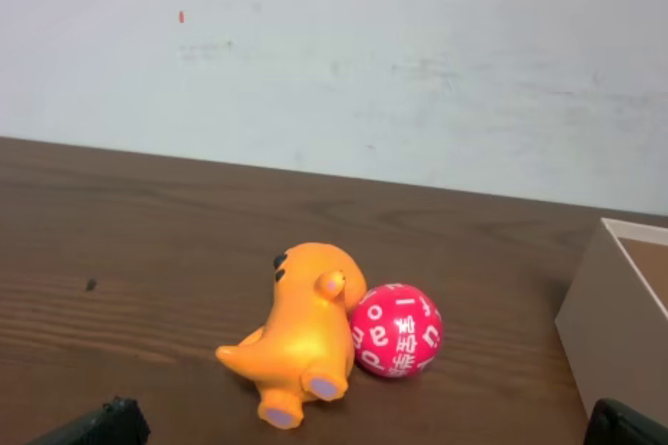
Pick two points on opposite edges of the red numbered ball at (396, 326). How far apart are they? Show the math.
Actual span ≈ 5.9 cm
Opposite edges: (389, 284), (404, 374)
Span in the image = √((404 - 389)² + (374 - 284)²) = 91 px
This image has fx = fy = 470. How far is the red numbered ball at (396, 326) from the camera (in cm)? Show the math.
Depth = focal length · actual span / span in the image = 470 · 5.9 / 91 = 30.5 cm
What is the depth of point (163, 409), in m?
0.28
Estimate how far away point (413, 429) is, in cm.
29.2
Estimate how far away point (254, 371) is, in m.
0.25
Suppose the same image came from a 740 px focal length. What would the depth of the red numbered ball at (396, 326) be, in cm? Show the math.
Depth = focal length · actual span / span in the image = 740 · 5.9 / 91 = 48.0 cm
